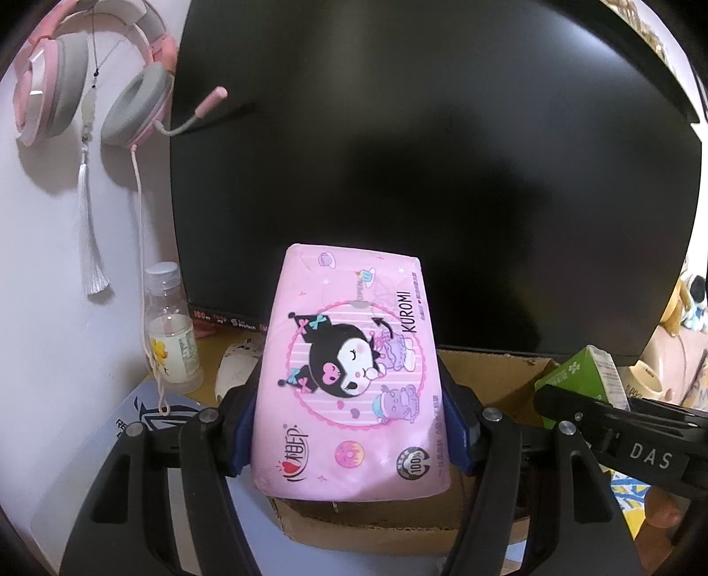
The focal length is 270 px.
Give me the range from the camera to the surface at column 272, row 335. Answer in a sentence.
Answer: The surface at column 272, row 335 appears at a camera distance of 9.6 cm.
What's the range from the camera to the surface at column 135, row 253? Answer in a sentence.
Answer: In this image, the depth of the surface at column 135, row 253 is roughly 27.3 cm.
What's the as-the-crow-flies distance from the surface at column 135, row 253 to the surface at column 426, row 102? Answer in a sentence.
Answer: Between the surface at column 135, row 253 and the surface at column 426, row 102, the distance is 36.3 cm.
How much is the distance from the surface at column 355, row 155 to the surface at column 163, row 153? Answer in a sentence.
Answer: From the surface at column 355, row 155 to the surface at column 163, row 153 it is 29.9 cm.
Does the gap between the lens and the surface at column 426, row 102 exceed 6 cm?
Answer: yes
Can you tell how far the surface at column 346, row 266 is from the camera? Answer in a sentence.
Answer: The surface at column 346, row 266 has a depth from the camera of 11.8 cm.
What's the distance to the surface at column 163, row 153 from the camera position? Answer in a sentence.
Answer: In camera coordinates, the surface at column 163, row 153 has a depth of 27.6 cm.
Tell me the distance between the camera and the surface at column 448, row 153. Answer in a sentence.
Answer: Relative to the camera, the surface at column 448, row 153 sits at a depth of 16.0 cm.
